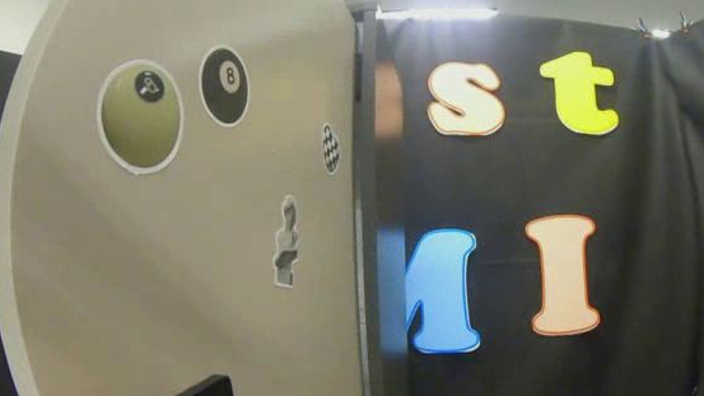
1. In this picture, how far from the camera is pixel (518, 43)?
It's 97.2 cm away.
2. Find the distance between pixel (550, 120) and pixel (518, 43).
Around 27.5 cm, point to point.
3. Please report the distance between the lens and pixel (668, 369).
Maybe 62.2 cm.
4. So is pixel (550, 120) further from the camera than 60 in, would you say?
No.
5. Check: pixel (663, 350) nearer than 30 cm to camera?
No.
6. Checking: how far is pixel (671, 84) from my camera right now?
It's 80.3 cm away.
